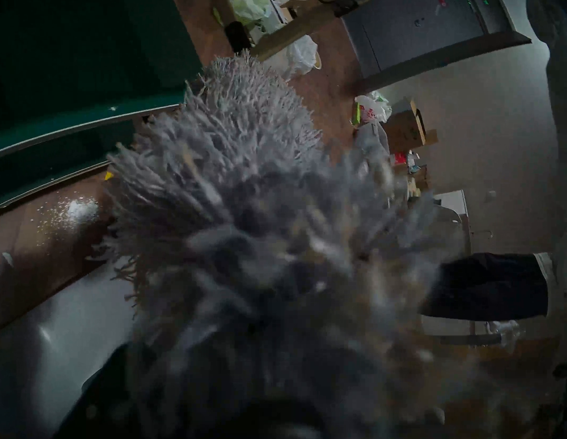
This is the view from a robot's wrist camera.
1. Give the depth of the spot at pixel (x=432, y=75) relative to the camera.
Approximately 288.7 centimeters.
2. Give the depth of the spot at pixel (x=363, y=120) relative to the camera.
Approximately 281.3 centimeters.
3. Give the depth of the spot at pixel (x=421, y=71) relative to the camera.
Approximately 286.4 centimeters.
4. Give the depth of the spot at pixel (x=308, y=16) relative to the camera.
Approximately 31.5 centimeters.
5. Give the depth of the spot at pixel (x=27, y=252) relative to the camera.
Approximately 47.4 centimeters.
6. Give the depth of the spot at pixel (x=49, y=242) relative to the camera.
Approximately 52.0 centimeters.
